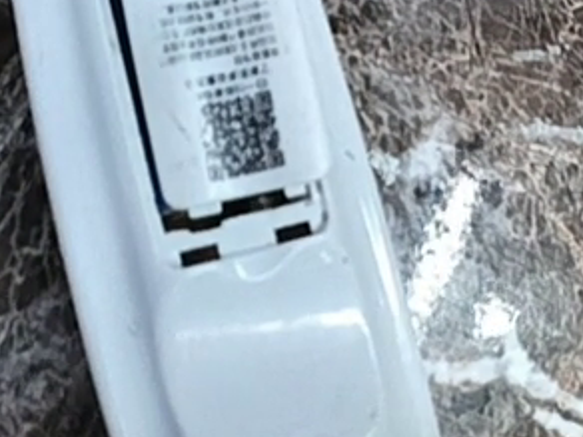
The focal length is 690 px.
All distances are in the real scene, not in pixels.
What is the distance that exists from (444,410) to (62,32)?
0.301ft

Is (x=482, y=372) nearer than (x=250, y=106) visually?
No

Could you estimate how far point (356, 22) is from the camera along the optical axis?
126 mm

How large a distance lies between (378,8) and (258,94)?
0.158ft

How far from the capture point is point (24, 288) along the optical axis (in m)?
0.103

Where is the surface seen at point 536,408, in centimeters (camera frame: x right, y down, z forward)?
(4.9, 3.8, 12.7)

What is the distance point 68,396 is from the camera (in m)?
0.103

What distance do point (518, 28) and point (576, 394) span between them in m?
0.077

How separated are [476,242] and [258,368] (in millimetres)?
56

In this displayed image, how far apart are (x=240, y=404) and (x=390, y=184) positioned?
0.052 meters

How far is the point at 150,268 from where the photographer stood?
0.088m

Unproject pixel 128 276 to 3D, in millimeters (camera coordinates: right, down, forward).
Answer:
(-21, 8, 88)

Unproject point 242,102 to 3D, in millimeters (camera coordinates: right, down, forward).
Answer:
(-7, -16, 92)

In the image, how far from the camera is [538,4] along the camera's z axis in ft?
0.461

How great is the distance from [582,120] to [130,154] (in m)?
0.099

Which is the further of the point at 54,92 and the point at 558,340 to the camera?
the point at 558,340

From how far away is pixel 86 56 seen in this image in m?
0.092

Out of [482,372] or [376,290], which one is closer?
[376,290]

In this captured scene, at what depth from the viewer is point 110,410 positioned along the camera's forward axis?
87 millimetres

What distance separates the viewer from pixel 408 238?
12.3cm

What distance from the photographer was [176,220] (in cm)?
9.2
